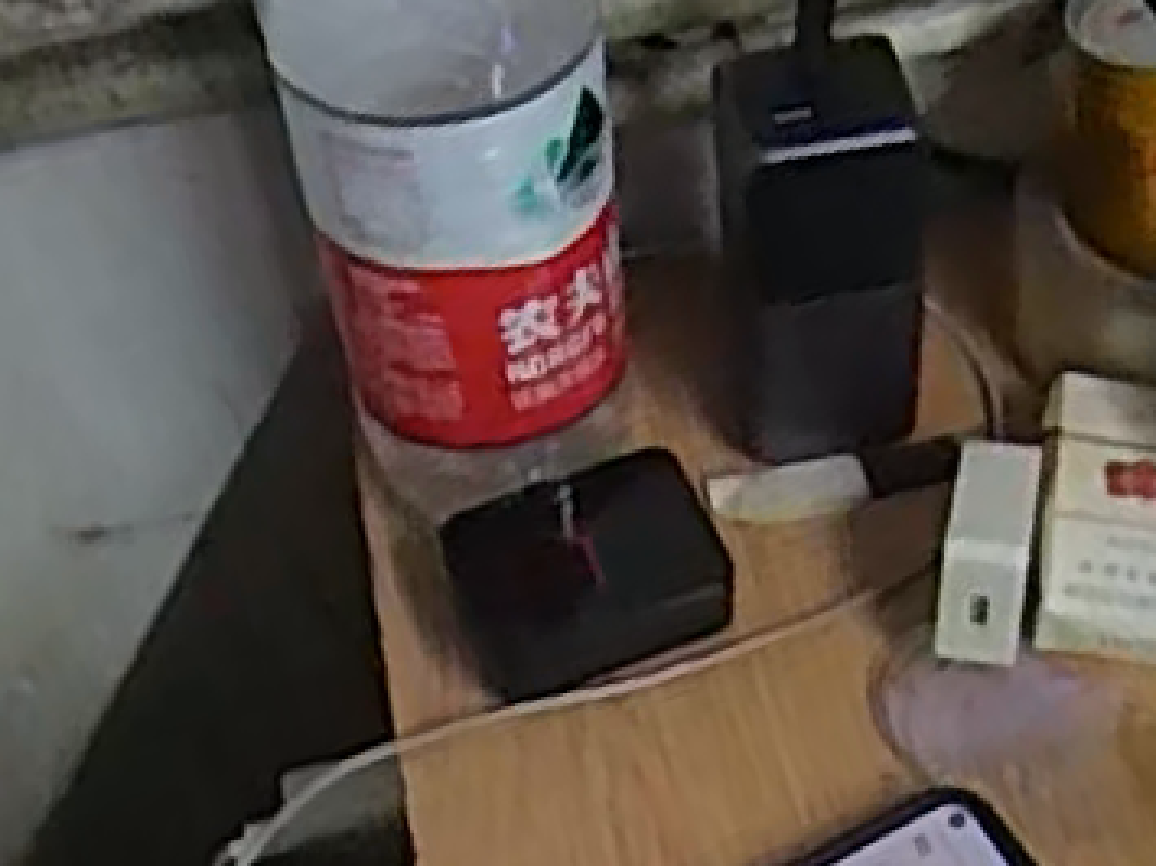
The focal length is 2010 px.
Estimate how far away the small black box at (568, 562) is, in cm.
59.4
